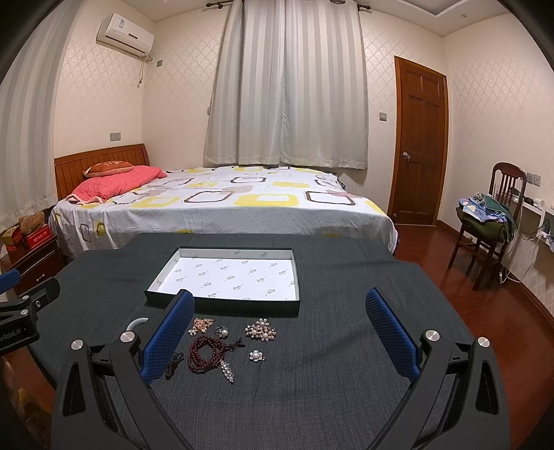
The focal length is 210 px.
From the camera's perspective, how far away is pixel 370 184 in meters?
2.12

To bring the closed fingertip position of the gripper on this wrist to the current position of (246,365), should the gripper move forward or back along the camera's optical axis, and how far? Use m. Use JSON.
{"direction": "forward", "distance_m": 0.146}

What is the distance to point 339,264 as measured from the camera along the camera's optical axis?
0.54 meters

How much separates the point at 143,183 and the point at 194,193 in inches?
30.21

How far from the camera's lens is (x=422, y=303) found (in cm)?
38.1

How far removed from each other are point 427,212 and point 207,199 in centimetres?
255.0

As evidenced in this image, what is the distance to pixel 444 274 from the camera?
1.30 metres

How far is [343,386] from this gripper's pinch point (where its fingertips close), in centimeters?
23.2

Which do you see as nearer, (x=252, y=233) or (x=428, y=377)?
(x=428, y=377)

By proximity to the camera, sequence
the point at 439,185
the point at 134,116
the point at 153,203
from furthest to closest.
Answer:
the point at 439,185 → the point at 134,116 → the point at 153,203

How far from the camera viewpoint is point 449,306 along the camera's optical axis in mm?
356

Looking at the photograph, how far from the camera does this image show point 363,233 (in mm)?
769

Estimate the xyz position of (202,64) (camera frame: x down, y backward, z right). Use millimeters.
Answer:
(-1822, -1661, -844)

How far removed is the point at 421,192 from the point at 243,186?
84.32 inches

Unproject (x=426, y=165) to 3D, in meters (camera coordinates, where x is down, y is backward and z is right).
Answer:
(-0.787, -1.979, 1.719)

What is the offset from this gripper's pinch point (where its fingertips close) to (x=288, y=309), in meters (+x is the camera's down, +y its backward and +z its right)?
(0.109, -0.250, 0.015)

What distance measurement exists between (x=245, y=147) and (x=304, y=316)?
189.5 cm

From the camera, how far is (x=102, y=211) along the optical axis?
80.7cm

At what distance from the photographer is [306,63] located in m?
1.60

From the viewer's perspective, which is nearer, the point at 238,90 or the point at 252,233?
the point at 252,233

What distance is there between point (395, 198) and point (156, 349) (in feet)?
8.32

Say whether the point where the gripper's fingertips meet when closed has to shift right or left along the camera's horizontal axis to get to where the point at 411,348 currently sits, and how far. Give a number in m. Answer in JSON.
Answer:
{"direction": "right", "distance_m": 0.049}

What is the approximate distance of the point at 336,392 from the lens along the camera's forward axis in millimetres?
227

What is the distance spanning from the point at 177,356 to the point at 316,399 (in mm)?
226

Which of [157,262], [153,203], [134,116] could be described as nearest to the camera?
[157,262]

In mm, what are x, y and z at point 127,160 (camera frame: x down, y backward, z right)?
(-743, -1699, -1589)

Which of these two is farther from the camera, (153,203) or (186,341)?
(153,203)
